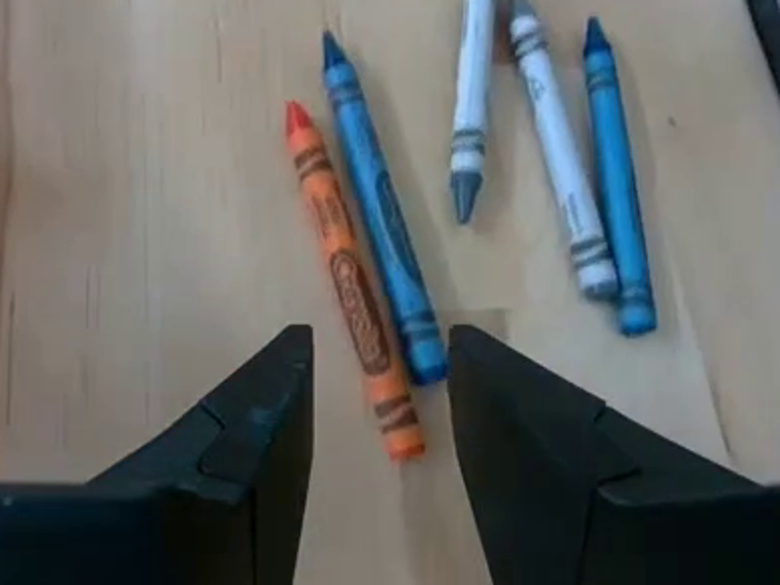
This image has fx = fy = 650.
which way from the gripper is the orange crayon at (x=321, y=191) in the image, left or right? Left
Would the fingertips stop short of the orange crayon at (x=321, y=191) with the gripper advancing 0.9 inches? Yes
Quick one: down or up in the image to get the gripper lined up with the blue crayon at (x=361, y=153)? Up
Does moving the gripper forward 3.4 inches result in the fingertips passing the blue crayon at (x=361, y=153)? Yes
